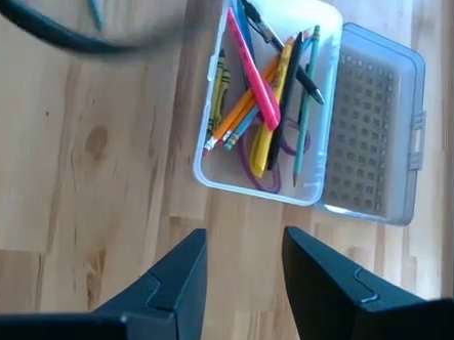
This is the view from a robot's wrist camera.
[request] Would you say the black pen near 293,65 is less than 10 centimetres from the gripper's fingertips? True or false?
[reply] false
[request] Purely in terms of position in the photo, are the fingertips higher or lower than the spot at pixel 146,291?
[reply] The fingertips are higher in the photo.
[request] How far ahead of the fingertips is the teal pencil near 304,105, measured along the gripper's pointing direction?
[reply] 27.3 centimetres more.
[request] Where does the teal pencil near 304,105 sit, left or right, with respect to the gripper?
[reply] My answer: right.
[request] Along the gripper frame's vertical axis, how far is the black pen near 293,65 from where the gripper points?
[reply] You'd move 5.1 centimetres up.
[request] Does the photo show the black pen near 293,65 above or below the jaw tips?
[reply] The black pen near 293,65 appears above the jaw tips in the photo.
